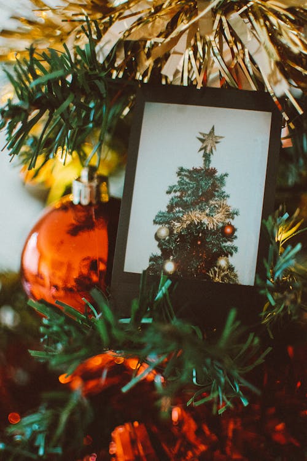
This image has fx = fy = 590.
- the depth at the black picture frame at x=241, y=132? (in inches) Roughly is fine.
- 8 in
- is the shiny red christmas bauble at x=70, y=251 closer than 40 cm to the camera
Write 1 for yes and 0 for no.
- 1
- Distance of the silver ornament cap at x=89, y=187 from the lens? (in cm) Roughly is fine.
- 23 cm
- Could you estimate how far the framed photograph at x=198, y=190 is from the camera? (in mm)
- 214 mm
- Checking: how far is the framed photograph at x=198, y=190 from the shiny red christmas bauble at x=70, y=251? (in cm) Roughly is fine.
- 5 cm
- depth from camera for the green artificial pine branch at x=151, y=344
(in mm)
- 173 mm
